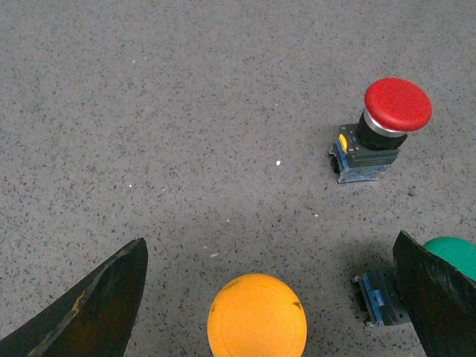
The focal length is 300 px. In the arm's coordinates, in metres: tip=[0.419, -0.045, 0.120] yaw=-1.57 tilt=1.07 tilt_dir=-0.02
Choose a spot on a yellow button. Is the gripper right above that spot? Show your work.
Yellow button: at (256, 317)
Going straight down, the gripper lands at: (246, 293)
Error right in the picture ≈ -0.002 m
Error up in the picture ≈ -0.023 m
Picture right, in the arm's axes = (cos(yaw), sin(yaw)) = (cos(-1.57), sin(-1.57)) = (0.001, -1.000)
Picture up, in the arm's axes = (-sin(yaw), cos(yaw)) = (1.000, 0.001)
Move = error right × picture right + error up × picture up = -0.002 × (0.001, -1.000) + (-0.023) × (1.000, 0.001) = (-0.023, 0.002) m
New position = tip + move = (0.419, -0.045) + (-0.023, 0.002) = (0.396, -0.043) m
Length of the move = √((-0.023)² + 0.002²) = 0.023 m
Lined up (within 0.02 m)? 0.023 ≥ 0.02, so no
